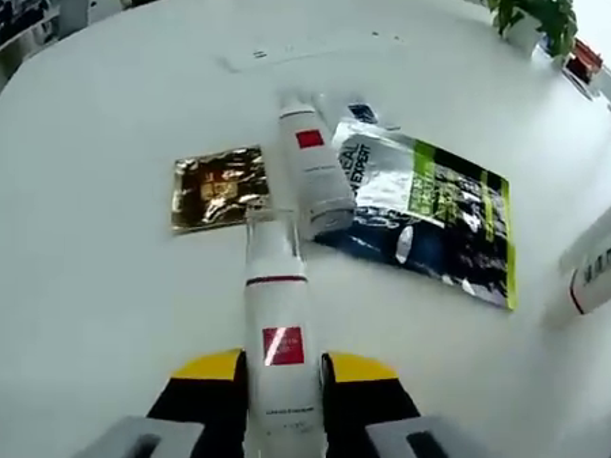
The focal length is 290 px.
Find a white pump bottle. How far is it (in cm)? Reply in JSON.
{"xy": [280, 354], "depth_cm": 9.9}
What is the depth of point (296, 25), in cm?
36.8
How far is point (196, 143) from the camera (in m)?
0.216
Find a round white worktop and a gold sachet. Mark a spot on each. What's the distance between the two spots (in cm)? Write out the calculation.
Round white worktop: pixel (80, 197), depth: about 19.0 cm
Gold sachet: pixel (223, 186), depth: about 19.0 cm
Gap in the image plane: about 12.1 cm
Depth gap = 19.0 - 19.0 = 0.0 cm
Distance = sqrt(gap in the image plane^2 + depth gap^2) = sqrt(12.1^2 + 0.0^2) = 12.1 cm
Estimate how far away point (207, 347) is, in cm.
13.6
